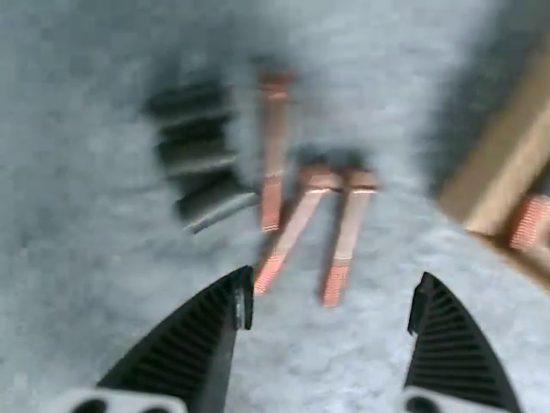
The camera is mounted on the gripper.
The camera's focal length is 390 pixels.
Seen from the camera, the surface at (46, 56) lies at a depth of 17.2 cm.
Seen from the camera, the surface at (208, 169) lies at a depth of 17.1 cm.
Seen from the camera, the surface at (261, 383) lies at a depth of 21.1 cm.
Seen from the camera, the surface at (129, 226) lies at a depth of 19.0 cm.
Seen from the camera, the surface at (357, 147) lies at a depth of 18.1 cm.
